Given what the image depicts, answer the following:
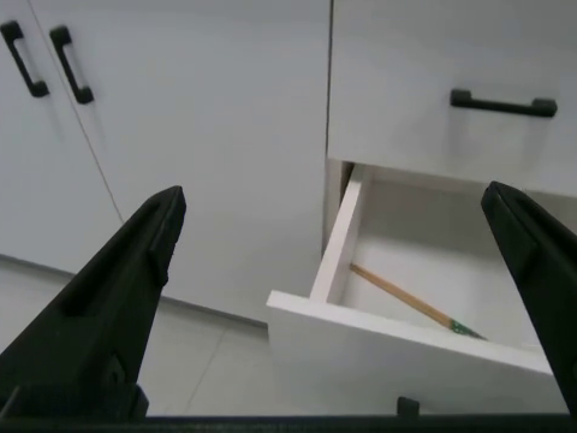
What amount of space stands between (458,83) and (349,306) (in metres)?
0.321

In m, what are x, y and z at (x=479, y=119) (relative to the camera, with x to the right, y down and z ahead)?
(0.213, -0.108, 0.426)

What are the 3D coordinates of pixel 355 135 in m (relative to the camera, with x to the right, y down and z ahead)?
(0.084, -0.100, 0.485)

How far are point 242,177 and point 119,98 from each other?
19.9cm

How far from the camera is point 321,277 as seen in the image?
43.1 centimetres

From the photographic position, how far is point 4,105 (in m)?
0.637

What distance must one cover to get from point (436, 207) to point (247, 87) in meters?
0.399

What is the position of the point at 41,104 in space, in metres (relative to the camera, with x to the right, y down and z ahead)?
(-0.371, -0.169, 0.611)

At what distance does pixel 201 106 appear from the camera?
52.5cm

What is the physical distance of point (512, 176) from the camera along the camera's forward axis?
17.88 inches

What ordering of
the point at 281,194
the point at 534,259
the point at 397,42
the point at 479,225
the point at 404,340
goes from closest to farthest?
1. the point at 534,259
2. the point at 404,340
3. the point at 397,42
4. the point at 281,194
5. the point at 479,225

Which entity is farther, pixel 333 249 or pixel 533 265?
pixel 333 249

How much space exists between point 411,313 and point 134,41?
50.9 centimetres

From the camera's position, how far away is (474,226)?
654mm

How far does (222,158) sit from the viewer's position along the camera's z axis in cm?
57.0

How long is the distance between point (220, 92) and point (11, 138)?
42.0 centimetres

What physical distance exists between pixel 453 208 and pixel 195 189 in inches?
17.51

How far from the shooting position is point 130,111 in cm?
56.6

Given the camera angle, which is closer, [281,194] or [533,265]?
[533,265]

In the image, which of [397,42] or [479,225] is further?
[479,225]

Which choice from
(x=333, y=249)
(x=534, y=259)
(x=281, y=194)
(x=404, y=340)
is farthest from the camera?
(x=281, y=194)

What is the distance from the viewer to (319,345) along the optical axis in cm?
36.6

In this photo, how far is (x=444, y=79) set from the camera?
16.24 inches
